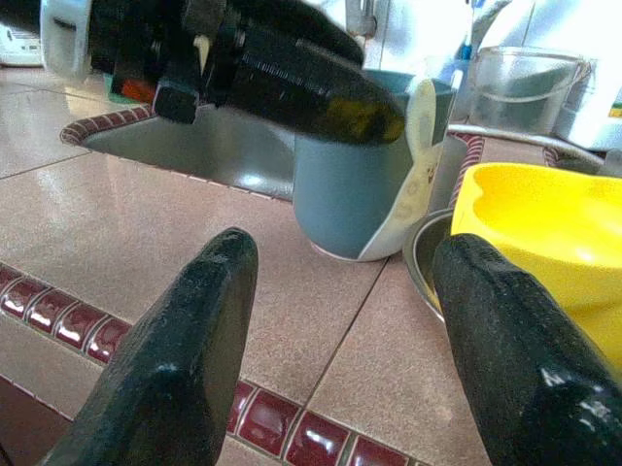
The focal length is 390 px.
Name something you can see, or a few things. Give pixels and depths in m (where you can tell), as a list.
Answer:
- blue mug [364,179]: 0.191 m
- yellow bowl [544,244]

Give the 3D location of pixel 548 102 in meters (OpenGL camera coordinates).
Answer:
(0.273, 0.143, -0.452)

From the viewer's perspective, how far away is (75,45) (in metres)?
0.104

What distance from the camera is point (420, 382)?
0.527 feet

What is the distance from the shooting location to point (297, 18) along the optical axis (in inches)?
5.99

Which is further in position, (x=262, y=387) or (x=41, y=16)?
(x=262, y=387)

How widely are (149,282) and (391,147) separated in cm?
14.2

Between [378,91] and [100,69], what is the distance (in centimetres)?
8.9

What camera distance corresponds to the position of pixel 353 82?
12.8 centimetres

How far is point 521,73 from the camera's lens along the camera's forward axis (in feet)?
1.486

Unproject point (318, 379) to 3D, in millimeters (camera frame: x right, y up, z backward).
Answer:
(3, -62, -160)

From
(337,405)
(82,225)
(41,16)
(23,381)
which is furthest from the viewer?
(82,225)

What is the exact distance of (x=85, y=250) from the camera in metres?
0.230

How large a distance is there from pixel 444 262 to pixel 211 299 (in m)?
0.059

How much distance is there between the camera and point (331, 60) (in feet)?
0.411

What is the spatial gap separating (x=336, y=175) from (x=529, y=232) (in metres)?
0.102

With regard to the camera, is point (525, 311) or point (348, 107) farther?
point (348, 107)

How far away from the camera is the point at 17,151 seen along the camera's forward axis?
0.367 m
